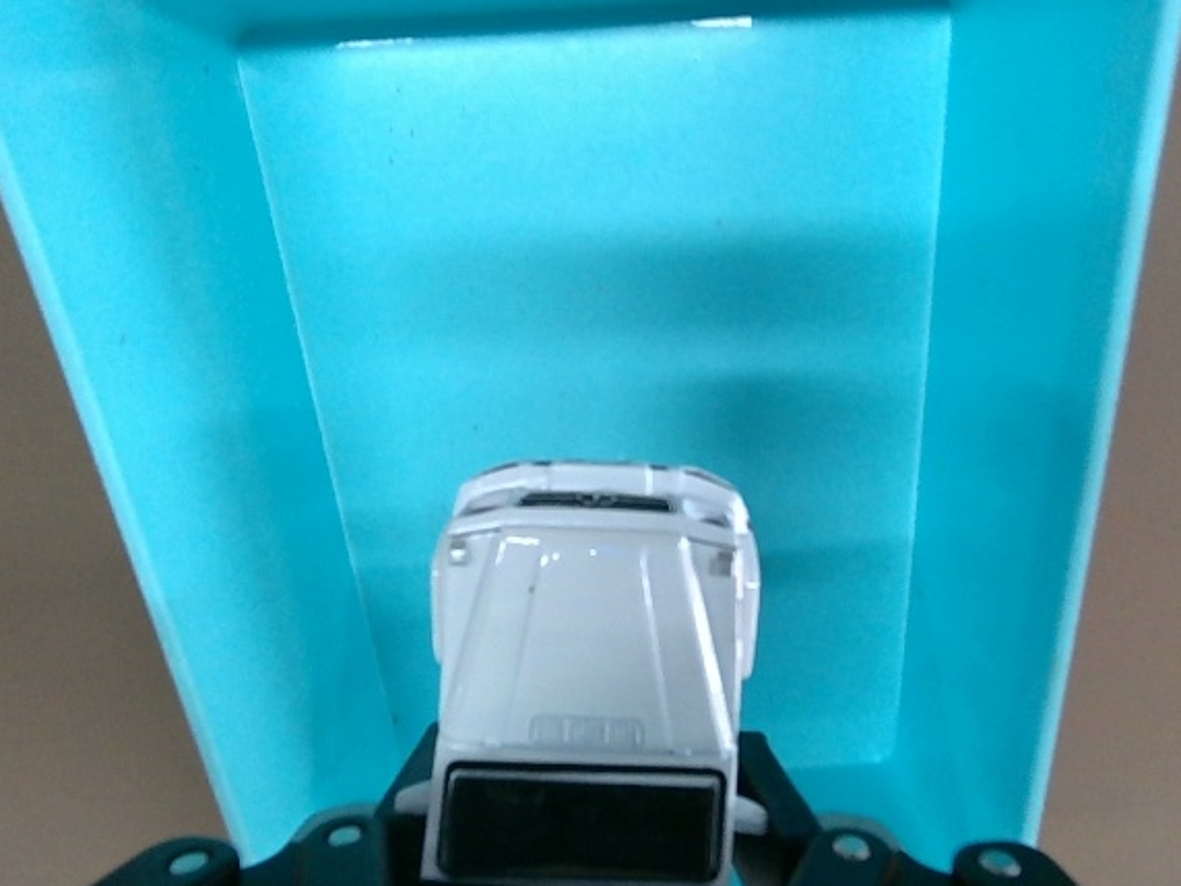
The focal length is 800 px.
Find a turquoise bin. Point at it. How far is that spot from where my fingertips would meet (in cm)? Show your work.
Where the fingertips would meet: pixel (604, 769), depth: about 16.4 cm
Turquoise bin: pixel (370, 242), depth: about 26.1 cm
Ahead = object depth - fingertip depth = 26.1 - 16.4 = 9.7 cm
Right of the fingertips: about -8.3 cm
Down from the fingertips: about -13.7 cm
Total distance = sqrt(ahead^2 + right^2 + down^2) = sqrt(9.7^2 + (-8.3)^2 + (-13.7)^2) = 18.7 cm
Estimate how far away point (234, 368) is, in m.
0.235
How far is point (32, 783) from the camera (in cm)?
34.9
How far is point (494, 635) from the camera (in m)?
0.113
